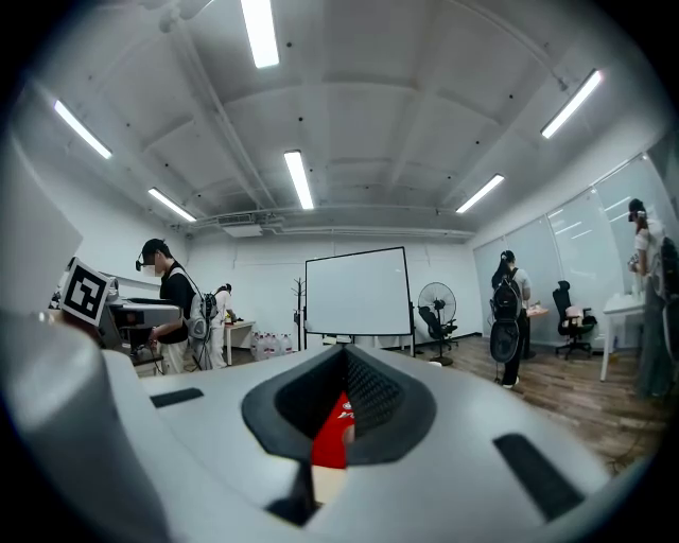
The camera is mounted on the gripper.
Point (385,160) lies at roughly 9.0 ft from the camera.
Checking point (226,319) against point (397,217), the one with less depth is point (226,319).
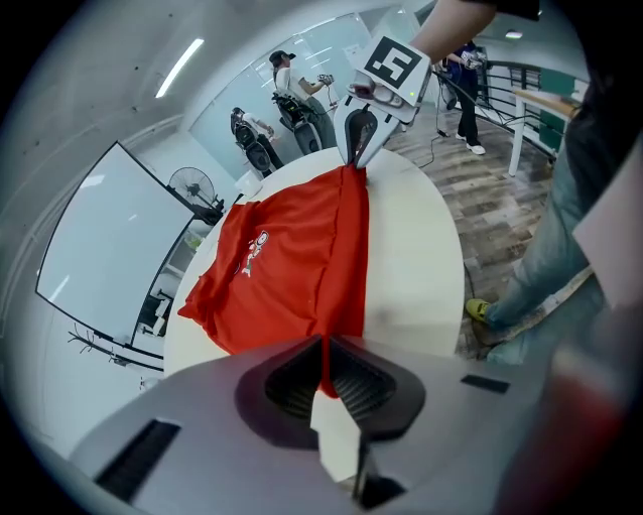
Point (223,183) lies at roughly 11.4 ft from the camera.
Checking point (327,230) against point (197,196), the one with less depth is point (327,230).
